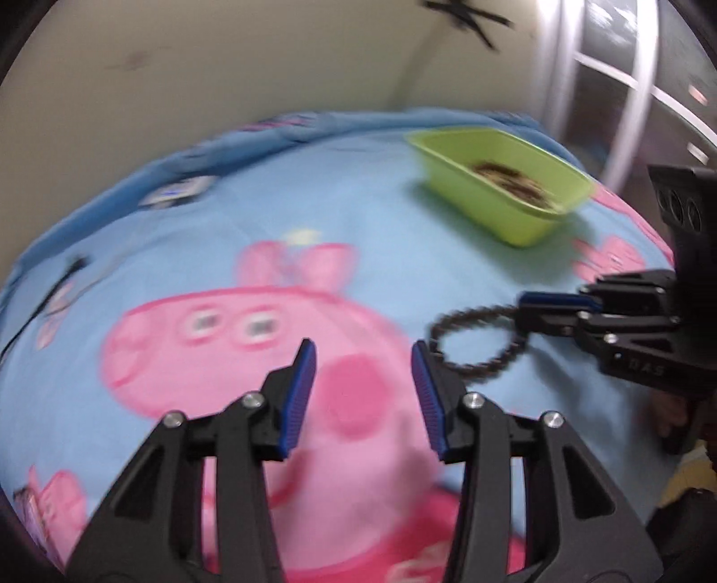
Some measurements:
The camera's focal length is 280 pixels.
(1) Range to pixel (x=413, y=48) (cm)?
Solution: around 31.9 cm
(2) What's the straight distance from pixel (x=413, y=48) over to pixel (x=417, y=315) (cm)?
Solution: around 42.7 cm
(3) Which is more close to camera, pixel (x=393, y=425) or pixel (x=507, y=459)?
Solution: pixel (x=507, y=459)
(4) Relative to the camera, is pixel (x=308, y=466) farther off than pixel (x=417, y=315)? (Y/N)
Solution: N
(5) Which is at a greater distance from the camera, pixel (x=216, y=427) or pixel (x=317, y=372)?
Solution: pixel (x=317, y=372)
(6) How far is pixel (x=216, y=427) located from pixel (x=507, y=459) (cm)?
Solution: around 8.2 cm
